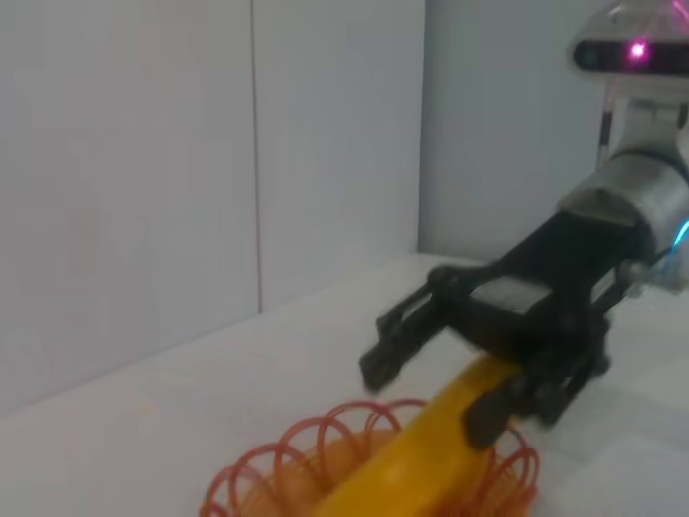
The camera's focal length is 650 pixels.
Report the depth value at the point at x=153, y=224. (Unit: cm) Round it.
About 53 centimetres

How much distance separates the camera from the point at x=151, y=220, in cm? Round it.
About 53 centimetres

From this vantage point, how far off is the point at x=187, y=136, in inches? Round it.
About 22 inches

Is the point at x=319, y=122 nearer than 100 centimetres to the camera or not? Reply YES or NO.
YES

